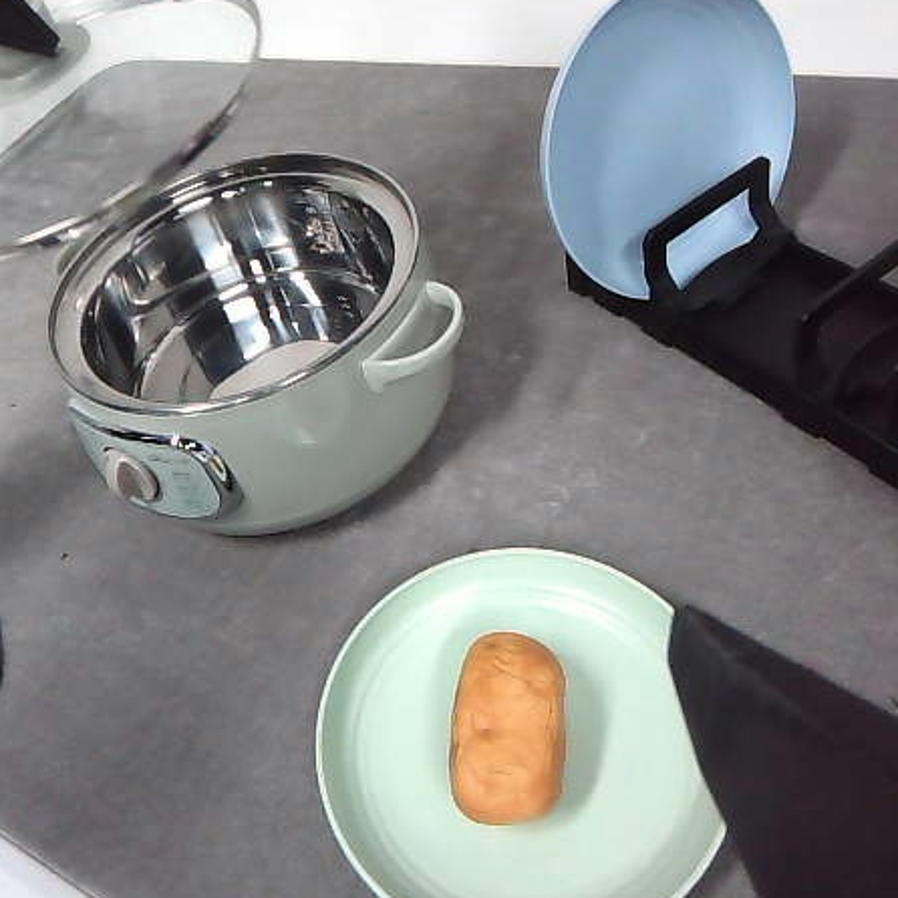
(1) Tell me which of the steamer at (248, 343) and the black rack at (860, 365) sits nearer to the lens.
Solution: The black rack.
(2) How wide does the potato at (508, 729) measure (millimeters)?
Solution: Around 51 millimeters, I'd say.
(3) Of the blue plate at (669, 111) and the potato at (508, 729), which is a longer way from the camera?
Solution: The blue plate, I'd say.
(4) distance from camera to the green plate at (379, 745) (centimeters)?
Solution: It's roughly 46.8 centimeters from the lens.
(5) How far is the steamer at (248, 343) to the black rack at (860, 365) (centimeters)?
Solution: Around 39.7 centimeters, point to point.
